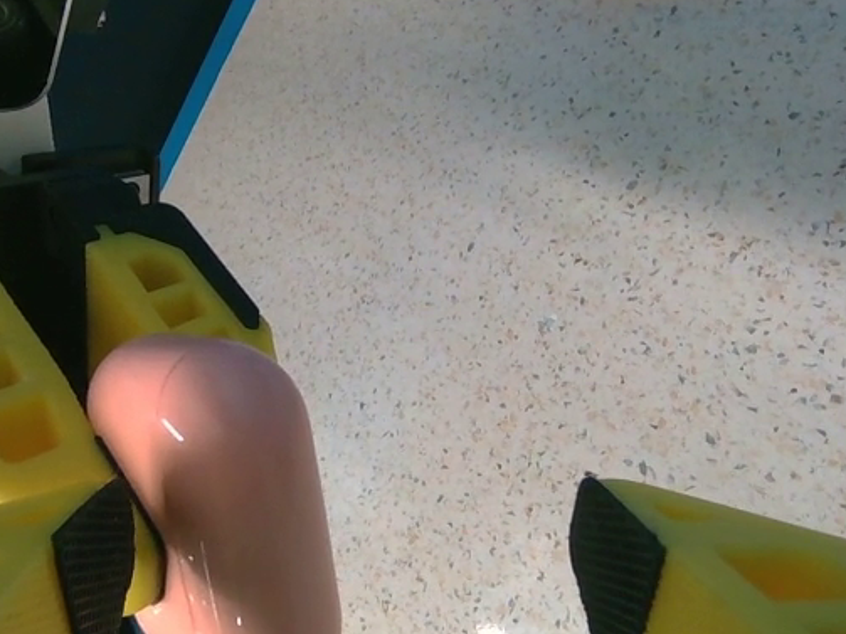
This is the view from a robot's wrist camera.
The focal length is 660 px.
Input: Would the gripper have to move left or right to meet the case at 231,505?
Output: The case at 231,505? left.
